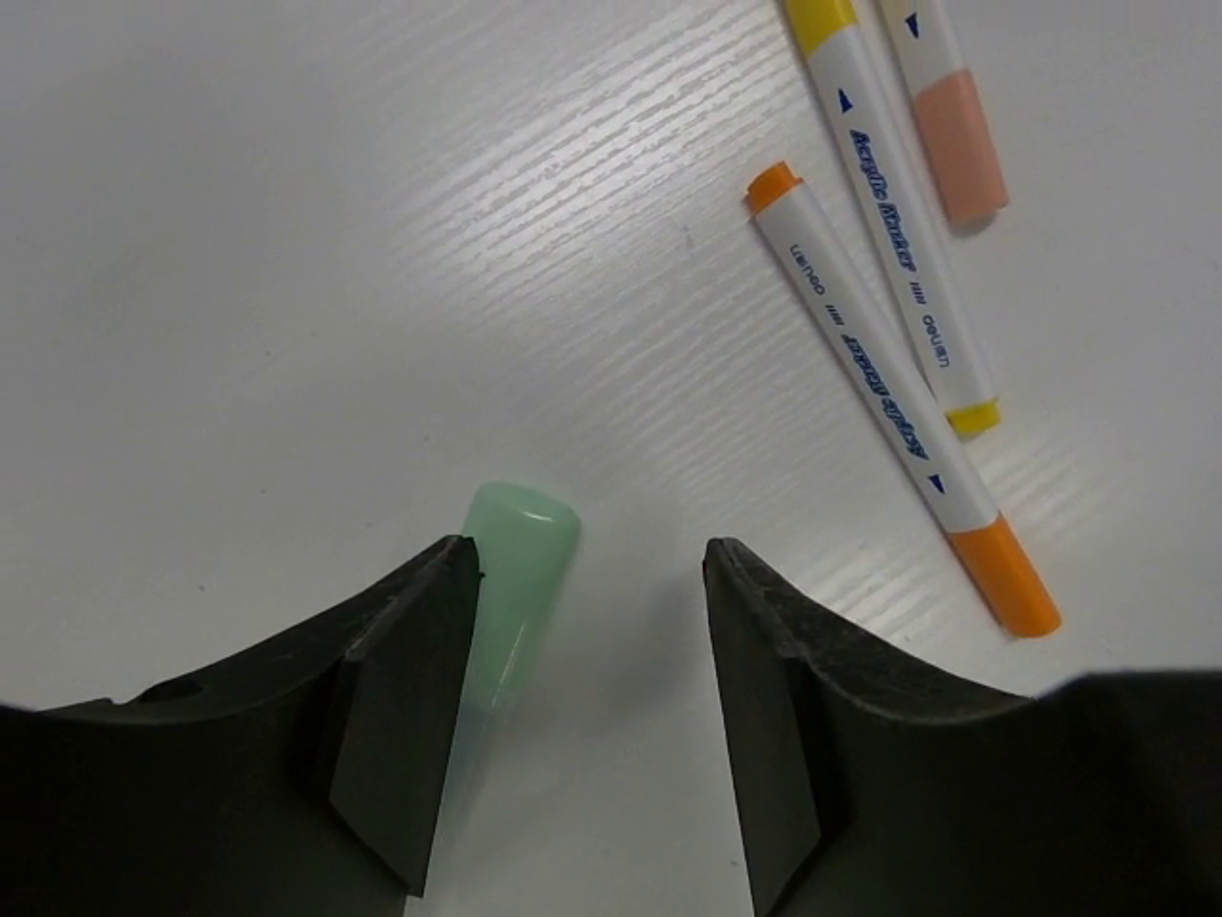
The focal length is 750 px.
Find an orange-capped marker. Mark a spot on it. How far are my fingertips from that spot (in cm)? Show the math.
Where the fingertips would meet: at (586, 551), depth ~ 14.9 cm
Orange-capped marker: at (871, 352), depth ~ 16.0 cm
Forward = object depth - fingertip depth = 16.0 - 14.9 = 1.1 cm
Right of the fingertips ~ 6.1 cm
Down from the fingertips ~ -4.1 cm
Total distance = sqrt(forward**2 + right**2 + down**2) = sqrt(1.1**2 + 6.1**2 + (-4.1)**2) = 7.4 cm
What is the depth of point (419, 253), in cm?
16.1
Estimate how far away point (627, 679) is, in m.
0.171
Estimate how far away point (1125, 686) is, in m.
0.034
